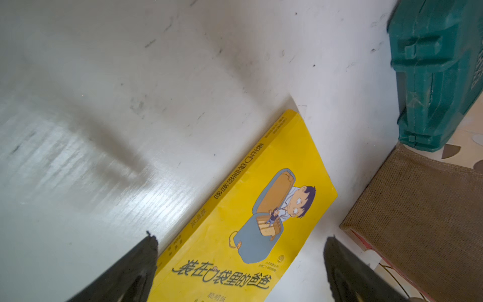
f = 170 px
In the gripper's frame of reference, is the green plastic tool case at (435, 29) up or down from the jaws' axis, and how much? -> up by 112 millimeters
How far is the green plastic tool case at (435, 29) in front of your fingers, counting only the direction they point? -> 130 millimeters
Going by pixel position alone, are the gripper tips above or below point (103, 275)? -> above
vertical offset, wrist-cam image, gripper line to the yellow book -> down by 69 millimeters
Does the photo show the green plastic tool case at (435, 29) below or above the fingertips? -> above
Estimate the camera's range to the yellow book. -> 161 millimeters
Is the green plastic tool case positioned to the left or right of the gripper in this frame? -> right
